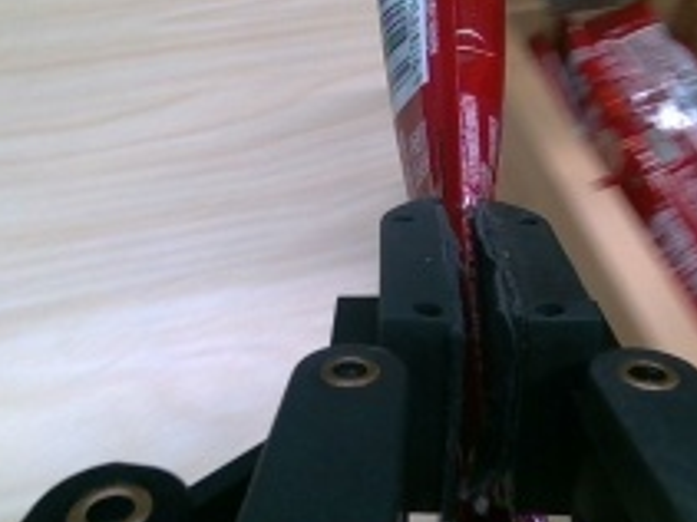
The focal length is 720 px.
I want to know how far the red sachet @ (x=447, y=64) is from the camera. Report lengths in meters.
About 0.109 meters
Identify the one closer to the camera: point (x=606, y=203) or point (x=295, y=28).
Point (x=606, y=203)
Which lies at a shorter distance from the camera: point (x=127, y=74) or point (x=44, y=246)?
Point (x=44, y=246)
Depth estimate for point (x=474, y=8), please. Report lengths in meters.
About 0.109 meters
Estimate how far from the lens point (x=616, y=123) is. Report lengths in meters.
About 0.190 meters
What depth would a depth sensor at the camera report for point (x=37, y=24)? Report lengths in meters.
About 0.309 meters
